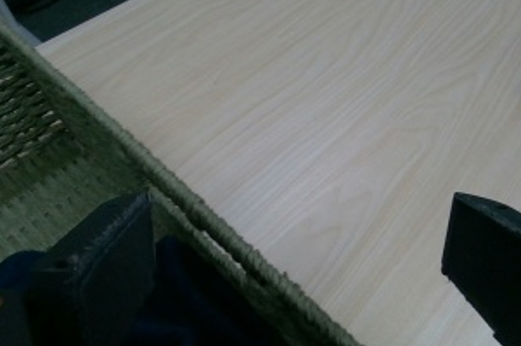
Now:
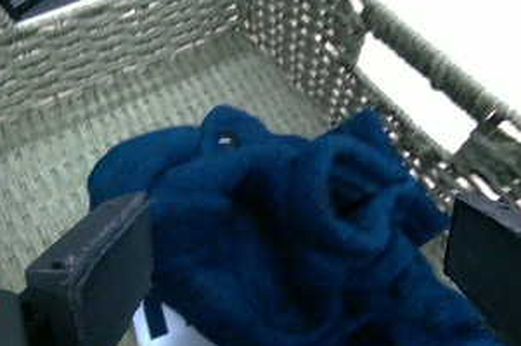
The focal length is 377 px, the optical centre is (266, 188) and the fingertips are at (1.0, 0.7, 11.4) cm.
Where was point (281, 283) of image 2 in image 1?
out of view
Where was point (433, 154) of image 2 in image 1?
[233, 280]
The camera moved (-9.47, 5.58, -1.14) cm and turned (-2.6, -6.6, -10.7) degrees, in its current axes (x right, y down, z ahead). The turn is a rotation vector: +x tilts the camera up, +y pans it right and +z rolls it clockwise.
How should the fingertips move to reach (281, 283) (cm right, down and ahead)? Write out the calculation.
Same point in image 1: out of view, so can't triangulate
Estimated depth ≈ 17.5 cm
Right of the camera = (x - centre x) * depth / focal length = (281 - 266) * 17.5 / 377 = 0.7 cm
Down from the camera = (y - centre y) * depth / focal length = (283 - 188) * 17.5 / 377 = 4.4 cm
Offset = (right, down, depth) - fingertips = (0.7, 4.4, 17.5) - (1.0, 0.7, 11.4) = (-0.3, 3.7, 6.1) cm
Between the fingers? no
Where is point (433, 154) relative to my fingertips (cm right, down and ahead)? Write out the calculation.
Same point in image 1: (233, 280)
Lens distortion: small
Without the rotation = (233, 280) rotated by (2.6, 6.6, 10.7) degrees = (262, 258)
Disparity in x = 262 - 433 = -171 px
Pixels from centre = 262 - 266 = -4 px
Depth = (focal length * move right - pixels from centre * move ahead) / disparity = (377 * (-9.47) - (-4) * (-1.14)) / (-171) = (-3570.19 - 4.56) / (-171) = -3574.75 / (-171) = 20.9 cm
Right of the camera = (x - centre x) * depth / focal length = (433 - 266) * 20.9 / 377 = 9.3 cm
Down from the camera = (y - centre y) * depth / focal length = (154 - 188) * 20.9 / 377 = -1.9 cm
Offset = (right, down, depth) - fingertips = (9.3, -1.9, 20.9) - (1.0, 0.7, 11.4) = (8.3, -2.6, 9.5) cm
Between the fingers? no
